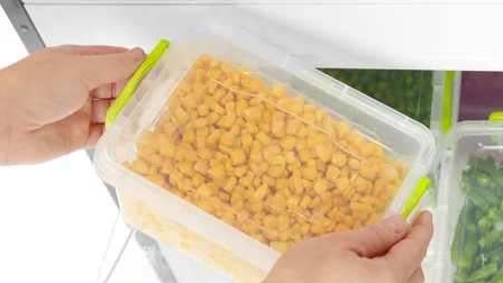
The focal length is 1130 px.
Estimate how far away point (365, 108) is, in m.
0.71
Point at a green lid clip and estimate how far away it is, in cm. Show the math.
Pixel: (135, 81)
Endpoints: (104, 122), (165, 40)
Size in the image = √((165 − 104)² + (122 − 40)²) = 102 px
Physical size ≈ 6.3 cm
Depth = focal length × physical size / size in the image = 1130 × 6.3 / 102 = 69.8 cm
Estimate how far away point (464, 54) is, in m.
0.70
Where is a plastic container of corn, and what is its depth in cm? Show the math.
Pixel: (256, 155)
Endpoints: (98, 145), (431, 165)
Size in the image = √((431 − 98)² + (165 − 145)²) = 334 px
Physical size ≈ 20.5 cm
Depth = focal length × physical size / size in the image = 1130 × 20.5 / 334 = 69.4 cm
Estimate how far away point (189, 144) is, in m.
0.70
